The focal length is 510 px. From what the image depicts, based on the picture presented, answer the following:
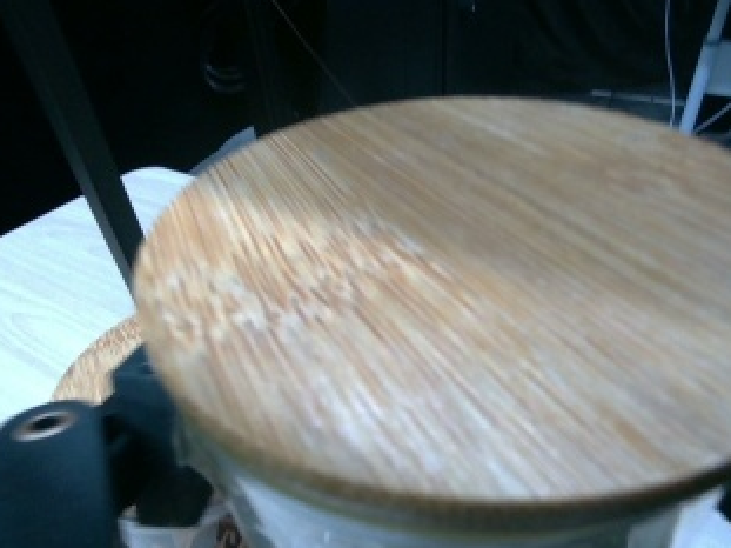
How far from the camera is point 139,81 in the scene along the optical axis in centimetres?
128.6

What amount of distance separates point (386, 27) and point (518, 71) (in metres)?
0.78

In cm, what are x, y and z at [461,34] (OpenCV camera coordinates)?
(26.3, -64.8, 136.2)

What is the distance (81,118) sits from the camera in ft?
0.53

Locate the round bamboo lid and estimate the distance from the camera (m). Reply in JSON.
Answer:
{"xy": [499, 297], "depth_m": 0.067}

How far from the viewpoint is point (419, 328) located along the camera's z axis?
0.210 ft

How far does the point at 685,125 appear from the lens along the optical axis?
5.076ft

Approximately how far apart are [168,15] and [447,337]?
1494 millimetres

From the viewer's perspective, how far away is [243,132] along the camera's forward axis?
1.61 m

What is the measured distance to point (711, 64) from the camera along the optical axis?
4.584 feet

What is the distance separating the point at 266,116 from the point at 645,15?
1.24 metres

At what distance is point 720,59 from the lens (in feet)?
4.60

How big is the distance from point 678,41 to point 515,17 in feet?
1.89

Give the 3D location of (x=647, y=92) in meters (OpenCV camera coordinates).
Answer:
(0.984, -0.631, 1.711)

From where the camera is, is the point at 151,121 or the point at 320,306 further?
the point at 151,121

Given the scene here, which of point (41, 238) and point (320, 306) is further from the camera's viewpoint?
point (41, 238)

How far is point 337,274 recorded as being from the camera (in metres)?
0.07

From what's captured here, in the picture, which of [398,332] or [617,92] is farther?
[617,92]
